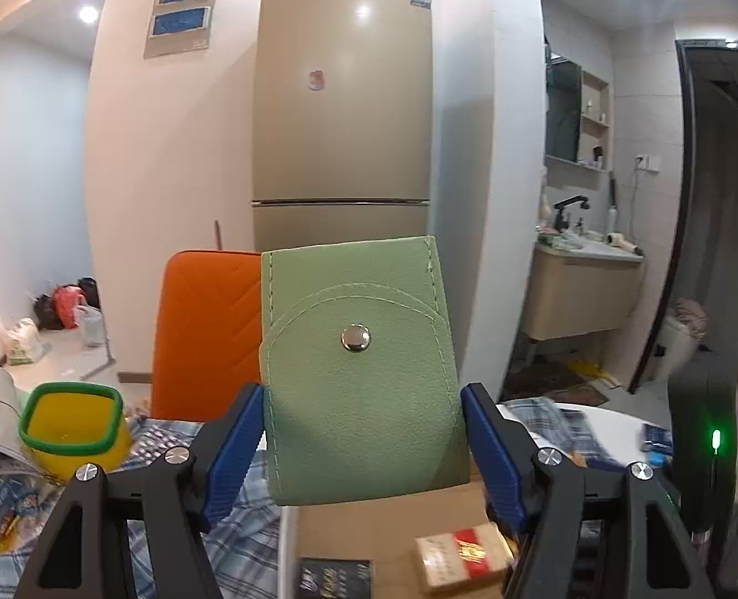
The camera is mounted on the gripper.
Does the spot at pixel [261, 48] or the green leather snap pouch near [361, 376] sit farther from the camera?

spot at pixel [261, 48]

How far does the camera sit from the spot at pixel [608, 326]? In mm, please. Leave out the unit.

1503

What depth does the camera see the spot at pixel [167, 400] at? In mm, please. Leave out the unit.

604

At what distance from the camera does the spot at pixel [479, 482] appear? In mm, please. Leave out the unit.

344

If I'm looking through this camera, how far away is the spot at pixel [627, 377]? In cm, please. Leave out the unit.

162.8

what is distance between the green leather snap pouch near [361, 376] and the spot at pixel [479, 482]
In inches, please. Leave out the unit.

12.8

